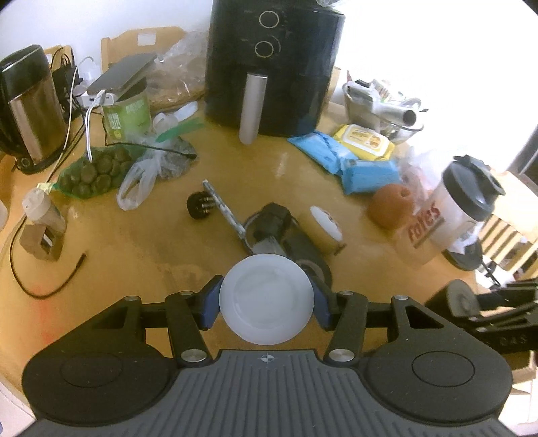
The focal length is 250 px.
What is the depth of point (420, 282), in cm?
34.6
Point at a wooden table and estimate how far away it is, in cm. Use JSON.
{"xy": [135, 249], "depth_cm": 31.1}
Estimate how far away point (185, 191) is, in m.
0.380
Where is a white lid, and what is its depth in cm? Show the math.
Location: (266, 299)
Opposite edges: (266, 253), (266, 345)
Size in the image = 345 − 253 = 92 px
True size ≈ 5.2 cm
Distance = focal length × true size / size in the image = 250 × 5.2 / 92 = 14.1 cm
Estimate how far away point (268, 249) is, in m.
0.320
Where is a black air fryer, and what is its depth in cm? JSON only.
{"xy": [272, 64], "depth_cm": 35.8}
